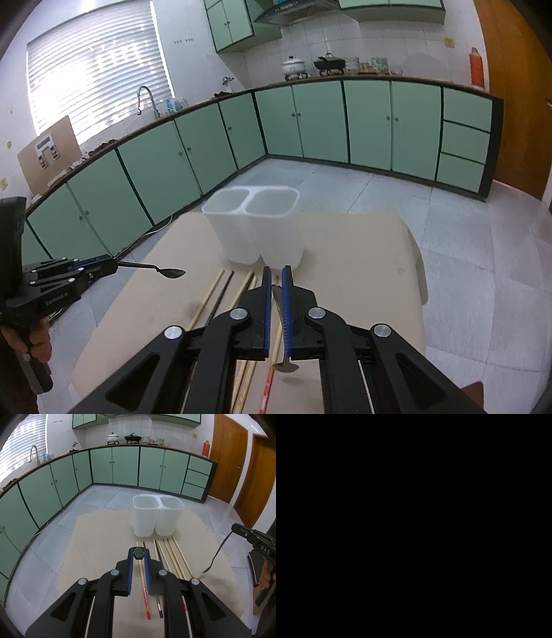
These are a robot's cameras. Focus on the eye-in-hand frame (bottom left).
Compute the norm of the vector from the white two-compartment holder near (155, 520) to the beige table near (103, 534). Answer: 18.1 centimetres.
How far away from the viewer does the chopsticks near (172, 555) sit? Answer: 30.7 centimetres.
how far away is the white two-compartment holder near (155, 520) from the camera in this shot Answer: 31.3 centimetres.
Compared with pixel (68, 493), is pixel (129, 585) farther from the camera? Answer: Nope.
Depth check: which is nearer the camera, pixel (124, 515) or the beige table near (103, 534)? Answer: The beige table near (103, 534).
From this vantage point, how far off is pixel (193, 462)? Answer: 117.3 centimetres.
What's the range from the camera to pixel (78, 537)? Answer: 33.5 centimetres.
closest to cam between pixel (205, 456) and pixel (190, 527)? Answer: Pixel (190, 527).
